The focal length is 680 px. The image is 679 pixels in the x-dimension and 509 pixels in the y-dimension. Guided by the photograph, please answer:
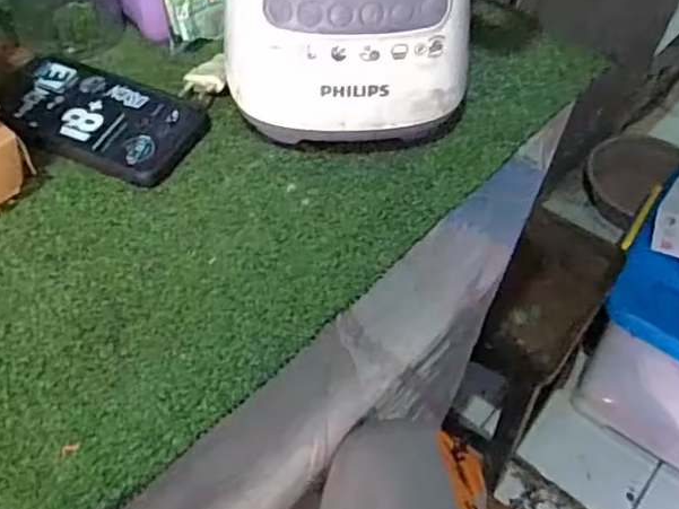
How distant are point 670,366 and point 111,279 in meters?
1.054

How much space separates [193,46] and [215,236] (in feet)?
0.631

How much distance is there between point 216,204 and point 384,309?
0.792 feet

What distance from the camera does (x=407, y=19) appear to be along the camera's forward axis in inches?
14.99

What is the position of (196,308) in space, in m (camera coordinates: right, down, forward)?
(-0.079, 0.030, 0.374)

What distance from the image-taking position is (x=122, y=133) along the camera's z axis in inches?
17.30

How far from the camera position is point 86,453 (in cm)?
32.2

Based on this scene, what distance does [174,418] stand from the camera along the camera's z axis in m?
0.336

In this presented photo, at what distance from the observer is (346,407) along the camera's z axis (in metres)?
0.567

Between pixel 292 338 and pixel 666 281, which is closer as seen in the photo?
pixel 292 338

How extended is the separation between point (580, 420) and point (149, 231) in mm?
1221

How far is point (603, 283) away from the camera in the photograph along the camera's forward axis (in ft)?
3.800

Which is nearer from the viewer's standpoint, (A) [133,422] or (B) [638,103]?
(A) [133,422]

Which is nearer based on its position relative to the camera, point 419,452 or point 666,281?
point 419,452

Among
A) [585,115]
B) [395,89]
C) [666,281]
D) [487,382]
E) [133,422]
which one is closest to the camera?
[133,422]

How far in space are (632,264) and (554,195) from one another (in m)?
0.693

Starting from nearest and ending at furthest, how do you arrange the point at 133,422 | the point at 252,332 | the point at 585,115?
the point at 133,422, the point at 252,332, the point at 585,115

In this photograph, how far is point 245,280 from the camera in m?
0.386

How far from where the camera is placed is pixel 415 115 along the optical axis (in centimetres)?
42.3

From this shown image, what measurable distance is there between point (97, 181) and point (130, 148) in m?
0.029

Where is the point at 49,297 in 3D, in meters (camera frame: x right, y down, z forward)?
(-0.160, 0.024, 0.373)

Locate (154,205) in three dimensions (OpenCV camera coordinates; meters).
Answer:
(-0.114, -0.030, 0.417)

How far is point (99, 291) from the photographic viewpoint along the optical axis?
37.7 cm
